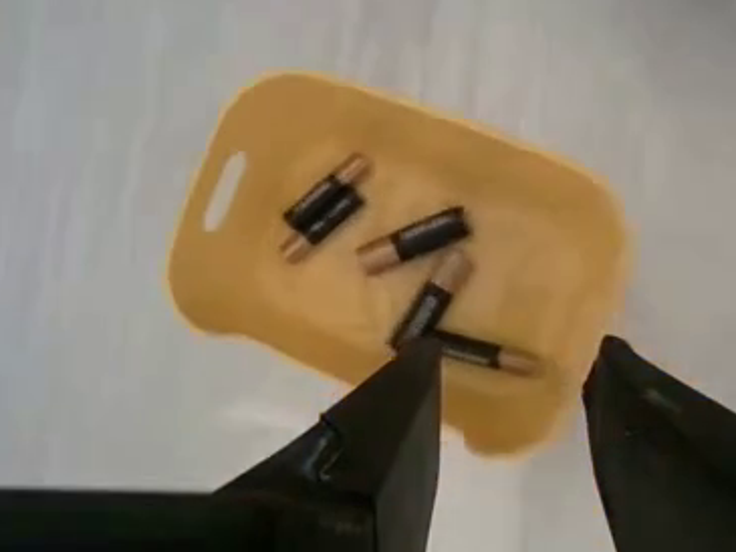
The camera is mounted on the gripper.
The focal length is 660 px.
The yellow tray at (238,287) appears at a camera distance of 281 mm.
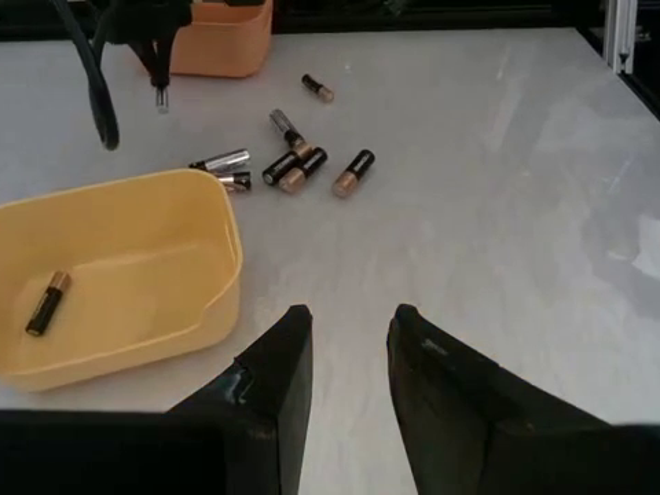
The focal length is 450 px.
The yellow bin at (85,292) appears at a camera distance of 273 mm.
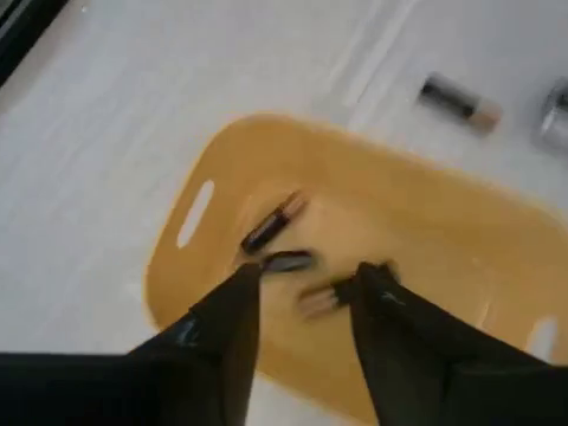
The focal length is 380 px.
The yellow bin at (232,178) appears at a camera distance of 179 mm.
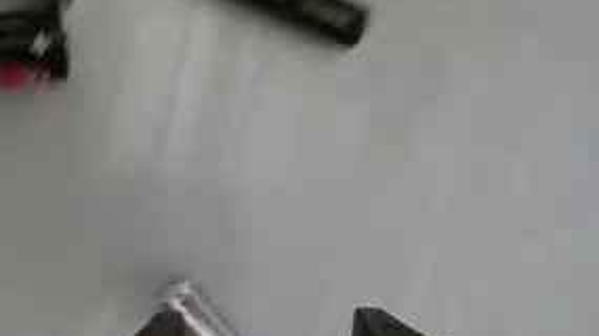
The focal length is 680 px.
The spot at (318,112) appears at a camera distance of 163 mm.
